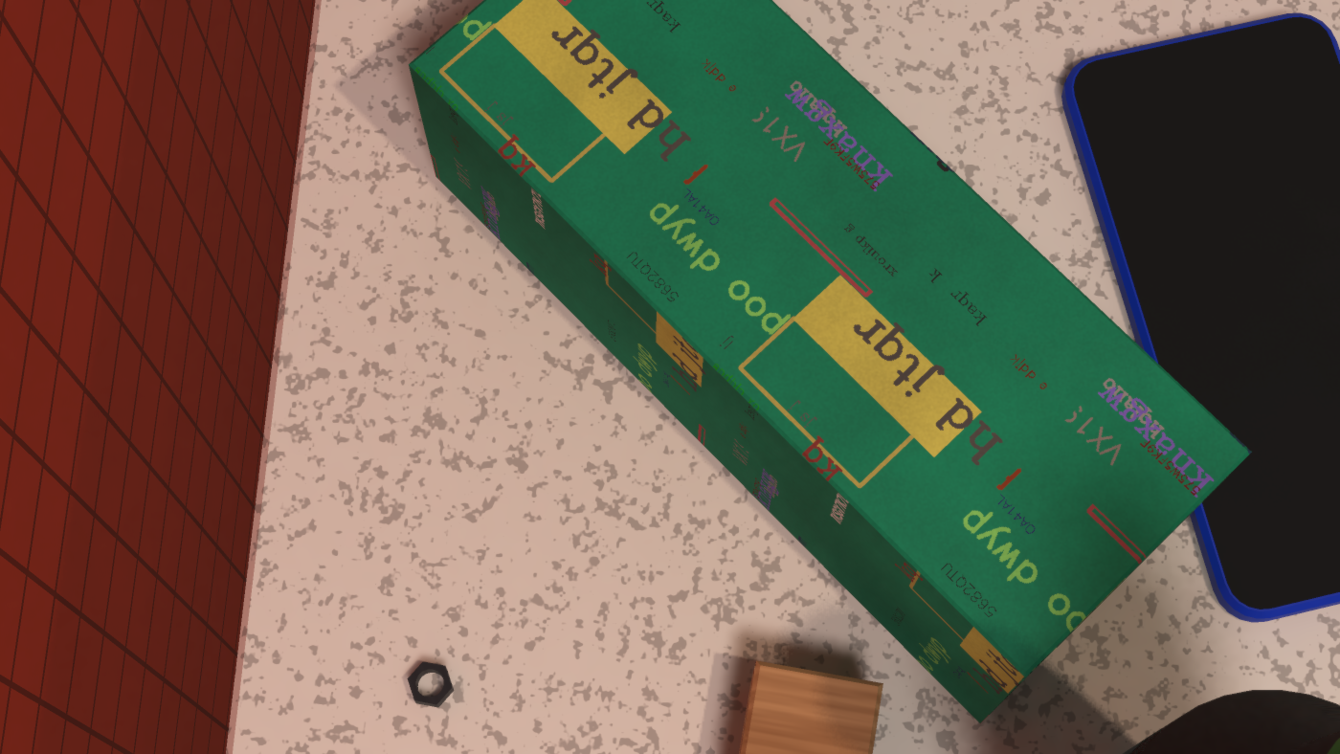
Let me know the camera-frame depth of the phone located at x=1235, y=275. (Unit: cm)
58.3 centimeters
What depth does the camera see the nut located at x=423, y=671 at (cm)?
55.6 centimeters
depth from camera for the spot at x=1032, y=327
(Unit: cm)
51.2 centimeters
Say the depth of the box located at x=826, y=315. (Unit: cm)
51.2 centimeters
